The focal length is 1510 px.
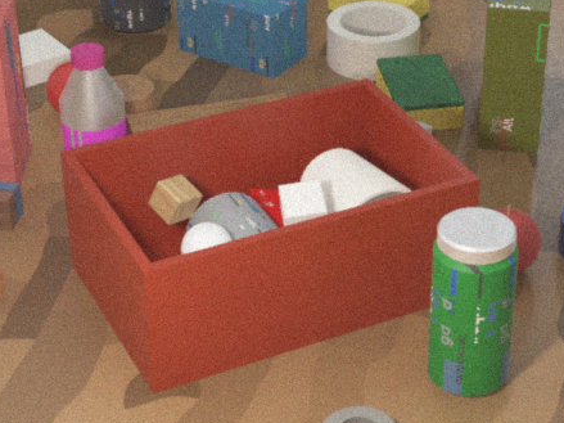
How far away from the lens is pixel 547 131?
5.134 ft

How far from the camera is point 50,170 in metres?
1.51

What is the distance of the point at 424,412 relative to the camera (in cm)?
119.8

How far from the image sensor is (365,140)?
1.43 meters

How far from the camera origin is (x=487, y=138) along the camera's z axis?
1.53 meters

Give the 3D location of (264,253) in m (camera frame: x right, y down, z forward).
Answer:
(-0.014, 0.034, 1.201)

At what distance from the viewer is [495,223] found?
116.0 centimetres

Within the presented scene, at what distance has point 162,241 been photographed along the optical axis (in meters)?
1.39

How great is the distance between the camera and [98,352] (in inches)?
49.96

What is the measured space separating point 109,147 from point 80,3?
1.838ft

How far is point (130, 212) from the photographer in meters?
1.36

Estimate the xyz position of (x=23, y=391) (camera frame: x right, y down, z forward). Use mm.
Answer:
(-207, 145, 1229)

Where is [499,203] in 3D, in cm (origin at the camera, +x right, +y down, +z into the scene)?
(21.0, -0.7, 145.1)
